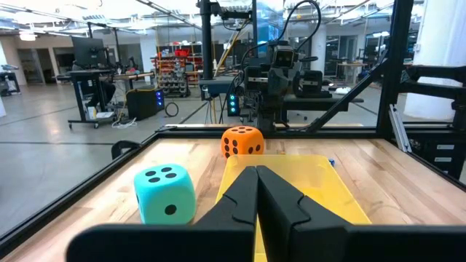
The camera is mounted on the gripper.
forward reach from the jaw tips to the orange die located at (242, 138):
41.9 centimeters
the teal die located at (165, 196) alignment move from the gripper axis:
Left by 11.2 centimeters, down by 14.7 centimeters
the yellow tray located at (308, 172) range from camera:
47.4 centimeters
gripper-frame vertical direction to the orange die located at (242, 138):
Down
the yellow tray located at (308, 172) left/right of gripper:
Right
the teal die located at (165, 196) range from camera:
34.3 centimeters
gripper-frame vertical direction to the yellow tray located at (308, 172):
Down
